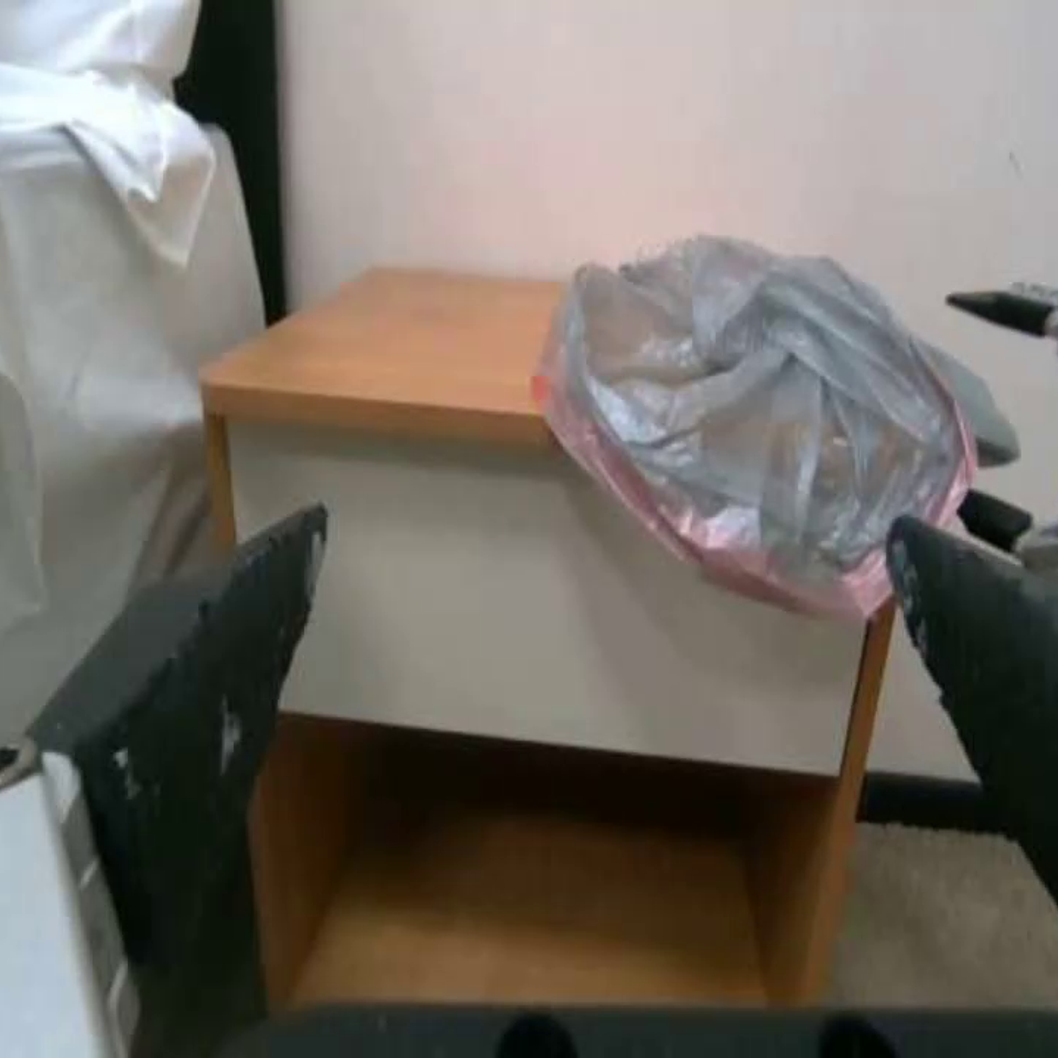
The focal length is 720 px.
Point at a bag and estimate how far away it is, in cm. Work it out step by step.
Pixel: (725, 379)
Edge pixels: (654, 533), (854, 280)
Size in the image = √((854 - 654)² + (533 - 280)²) = 323 px
Physical size ≈ 16.6 cm
Depth = focal length · physical size / size in the image = 720 · 16.6 / 323 = 37.0 cm
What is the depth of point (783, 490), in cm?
31.9
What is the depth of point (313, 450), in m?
0.390
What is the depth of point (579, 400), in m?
0.335
